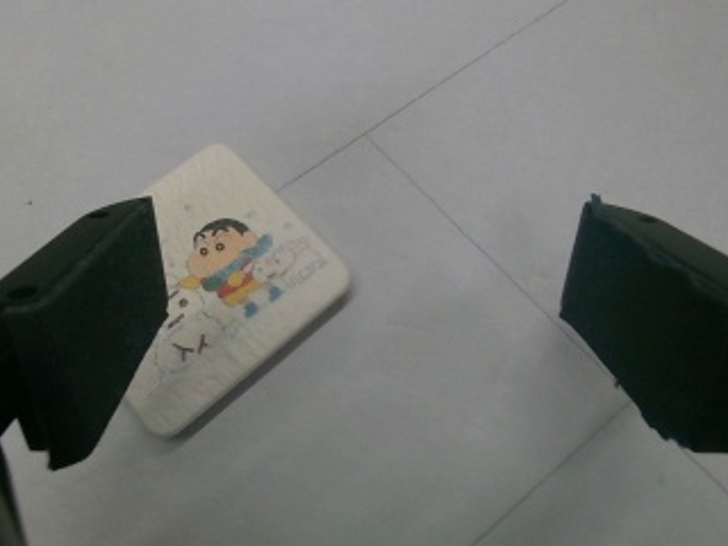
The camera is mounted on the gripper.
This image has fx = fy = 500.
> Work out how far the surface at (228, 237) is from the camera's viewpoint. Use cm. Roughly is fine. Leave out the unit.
12
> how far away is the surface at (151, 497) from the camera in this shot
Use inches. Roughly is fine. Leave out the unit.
4
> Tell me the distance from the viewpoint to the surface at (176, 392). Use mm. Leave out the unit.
107
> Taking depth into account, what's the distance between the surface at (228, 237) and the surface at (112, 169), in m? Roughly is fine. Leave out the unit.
0.05
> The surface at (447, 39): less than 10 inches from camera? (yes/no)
yes
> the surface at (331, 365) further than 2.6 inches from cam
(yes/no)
yes
